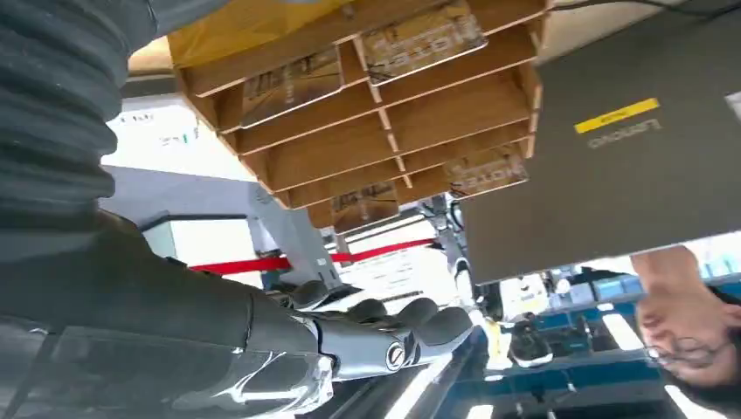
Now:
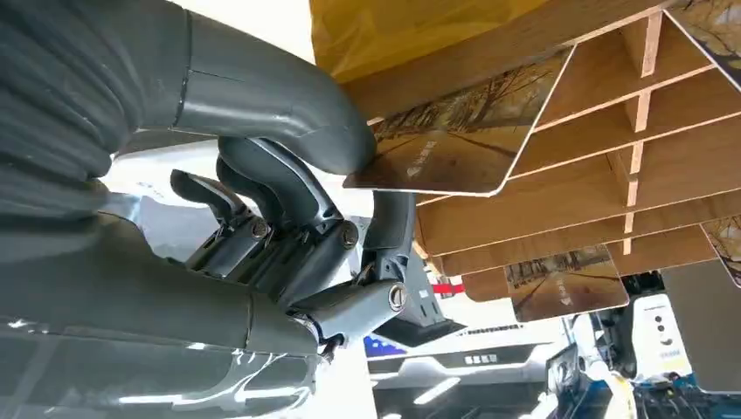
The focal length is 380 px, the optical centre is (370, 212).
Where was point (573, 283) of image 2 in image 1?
[371, 205]
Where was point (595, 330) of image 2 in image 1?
[472, 284]
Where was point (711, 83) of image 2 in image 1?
[414, 74]
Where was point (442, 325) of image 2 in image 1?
[342, 288]
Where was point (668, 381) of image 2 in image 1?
[526, 319]
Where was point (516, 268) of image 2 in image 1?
[338, 199]
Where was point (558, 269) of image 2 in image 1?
[363, 197]
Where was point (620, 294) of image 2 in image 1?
[394, 208]
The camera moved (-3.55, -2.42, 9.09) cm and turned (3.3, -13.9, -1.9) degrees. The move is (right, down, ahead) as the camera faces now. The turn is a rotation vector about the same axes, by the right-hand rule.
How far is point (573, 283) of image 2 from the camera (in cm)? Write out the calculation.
Same point in image 1: (371, 205)
Lens distortion: small
Corrected for the turn = (371, 205) rotated by (-3.3, 13.9, 1.9) degrees = (465, 229)
Parallax in x = 465 − 573 = -108 px
Pixels from centre = 465 − 370 = 95 px
Depth = (focal length × move right − pixels from centre × move ahead) / parallax = (380 × (-3.55) − 95 × 9.09) / (-108) = (-1349 − 863.55) / (-108) = -2212.55 / (-108) = 20.5 cm
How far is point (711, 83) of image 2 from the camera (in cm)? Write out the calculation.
Same point in image 1: (414, 74)
Lens distortion: small
Corrected for the turn = (414, 74) rotated by (-3.3, 13.9, 1.9) degrees = (515, 94)
Parallax in x = 515 − 711 = -196 px
Pixels from centre = 515 − 370 = 145 px
Depth = (focal length × move right − pixels from centre × move ahead) / parallax = (380 × (-3.55) − 145 × 9.09) / (-196) = (-1349 − 1318.05) / (-196) = -2667.05 / (-196) = 13.6 cm
